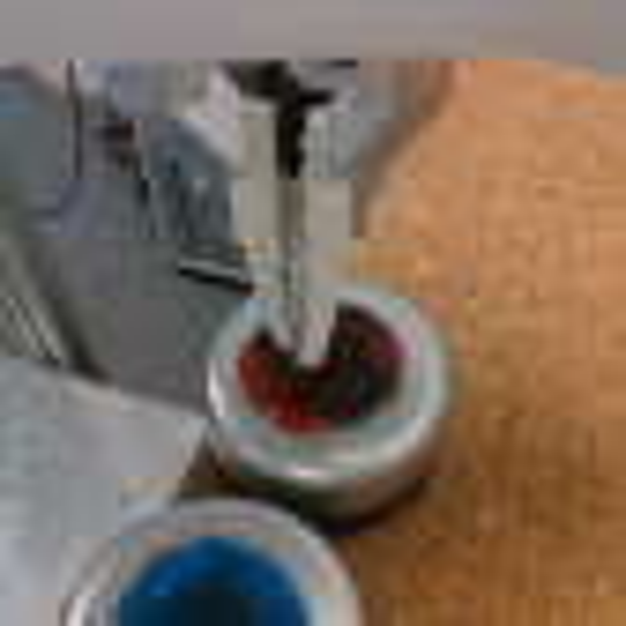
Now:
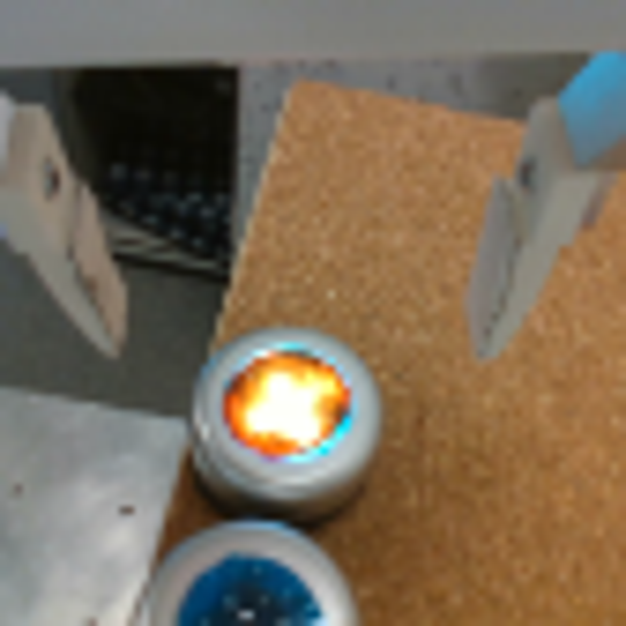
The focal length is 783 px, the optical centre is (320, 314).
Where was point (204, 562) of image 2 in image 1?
[169, 541]
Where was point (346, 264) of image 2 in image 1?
[441, 232]
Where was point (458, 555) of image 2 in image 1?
[541, 598]
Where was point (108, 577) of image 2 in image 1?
hidden
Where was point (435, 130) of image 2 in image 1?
[576, 92]
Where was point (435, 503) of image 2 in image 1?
[518, 525]
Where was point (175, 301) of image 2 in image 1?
hidden
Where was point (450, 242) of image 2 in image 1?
[579, 213]
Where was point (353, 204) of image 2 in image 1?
[461, 168]
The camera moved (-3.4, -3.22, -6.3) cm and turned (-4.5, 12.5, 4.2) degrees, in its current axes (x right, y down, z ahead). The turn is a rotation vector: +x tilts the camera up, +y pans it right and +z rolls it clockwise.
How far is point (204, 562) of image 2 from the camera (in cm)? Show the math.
Same point in image 1: (169, 541)
Lens distortion: small
Corrected for the turn = (169, 541) rotated by (4.5, -12.5, -4.2) degrees = (2, 506)
Parallax in x = 2 − 204 = -202 px
Pixels from centre = 2 − 320 = -318 px
Depth = (focal length × move right − pixels from centre × move ahead) / parallax = (783 × (-3.4) − (-318) × (-6.3)) / (-202) = (-2662.2 − 2003.4) / (-202) = -4665.6 / (-202) = 23.1 cm
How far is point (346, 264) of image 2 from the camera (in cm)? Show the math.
Same point in image 1: (441, 232)
Lens distortion: small
Corrected for the turn = (441, 232) rotated by (4.5, -12.5, -4.2) degrees = (261, 168)
Parallax in y = 168 − 264 = -96 px
Pixels from centre = 168 − 314 = -146 px
Depth = (focal length × move down − pixels from centre × move ahead) / parallax = (783 × (-3.22) − (-146) × (-6.3)) / (-96) = (-2521.26 − 919.8) / (-96) = -3441.06 / (-96) = 35.8 cm
